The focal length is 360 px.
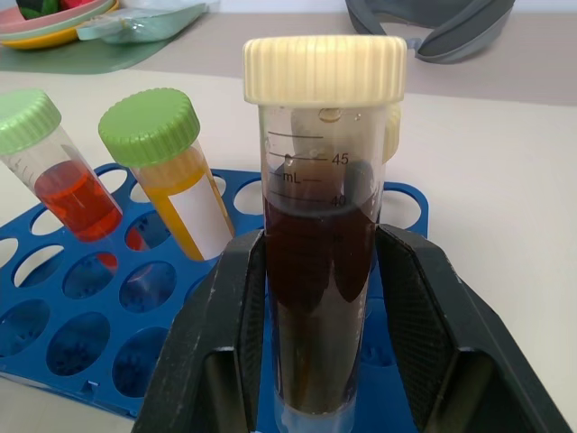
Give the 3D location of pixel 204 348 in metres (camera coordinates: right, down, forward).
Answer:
(-0.013, 0.021, 0.057)

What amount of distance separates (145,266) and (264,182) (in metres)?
0.120

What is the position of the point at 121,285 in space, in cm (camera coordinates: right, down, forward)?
(-7.8, 3.4, 16.9)

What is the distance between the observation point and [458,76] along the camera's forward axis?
0.326 meters

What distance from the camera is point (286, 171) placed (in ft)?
0.244

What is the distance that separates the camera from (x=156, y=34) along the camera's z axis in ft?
1.613

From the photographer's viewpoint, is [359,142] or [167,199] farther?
[167,199]

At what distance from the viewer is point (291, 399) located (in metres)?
0.099

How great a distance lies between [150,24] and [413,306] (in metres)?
0.547

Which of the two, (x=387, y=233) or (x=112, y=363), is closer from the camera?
(x=387, y=233)

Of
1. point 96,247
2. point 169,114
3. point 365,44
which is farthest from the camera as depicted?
point 96,247

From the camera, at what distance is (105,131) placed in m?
0.125

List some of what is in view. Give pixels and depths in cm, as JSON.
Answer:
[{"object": "pale-yellow cap", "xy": [325, 72], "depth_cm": 6.3}]

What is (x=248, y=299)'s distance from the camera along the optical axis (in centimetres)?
6.6

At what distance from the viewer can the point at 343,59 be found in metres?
0.062

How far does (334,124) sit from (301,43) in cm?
1.6

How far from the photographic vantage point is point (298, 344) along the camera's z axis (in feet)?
0.295

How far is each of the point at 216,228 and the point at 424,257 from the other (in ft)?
0.360
